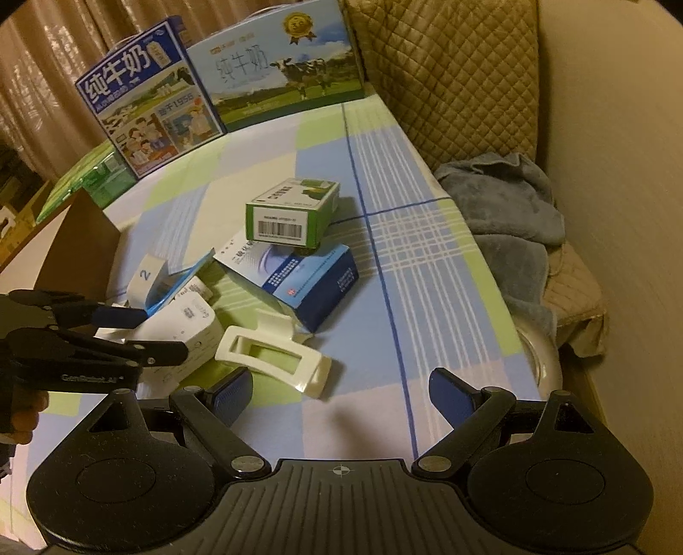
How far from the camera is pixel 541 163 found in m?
0.71

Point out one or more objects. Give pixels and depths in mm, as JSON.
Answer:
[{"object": "green box", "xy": [293, 214], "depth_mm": 225}, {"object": "brown cardboard box wall", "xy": [81, 239], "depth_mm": 336}, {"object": "quilted cushion", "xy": [448, 73], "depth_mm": 514}, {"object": "grey towel", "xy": [508, 201], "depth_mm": 604}, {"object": "blue-and-white medicine box", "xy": [307, 282], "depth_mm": 234}]

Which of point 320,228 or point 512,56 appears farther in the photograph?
point 512,56

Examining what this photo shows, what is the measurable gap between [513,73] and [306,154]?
51.4 cm

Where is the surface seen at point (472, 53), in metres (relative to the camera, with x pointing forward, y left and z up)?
(0.476, -0.270, 0.493)

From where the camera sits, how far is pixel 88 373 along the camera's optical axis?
130 millimetres

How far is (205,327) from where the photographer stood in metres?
0.24

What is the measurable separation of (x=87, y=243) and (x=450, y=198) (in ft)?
1.57

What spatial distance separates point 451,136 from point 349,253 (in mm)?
554

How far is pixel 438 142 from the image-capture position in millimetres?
641

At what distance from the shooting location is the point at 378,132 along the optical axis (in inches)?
15.98

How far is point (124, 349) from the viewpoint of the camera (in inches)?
6.56

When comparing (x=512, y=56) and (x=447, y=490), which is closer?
(x=447, y=490)

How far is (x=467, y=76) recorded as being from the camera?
0.52 metres

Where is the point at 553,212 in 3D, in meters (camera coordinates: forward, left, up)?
(0.612, -0.497, 0.188)

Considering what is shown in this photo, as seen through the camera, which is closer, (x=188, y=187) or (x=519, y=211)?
(x=188, y=187)

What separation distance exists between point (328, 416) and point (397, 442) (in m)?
0.05

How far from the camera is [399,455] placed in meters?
0.19
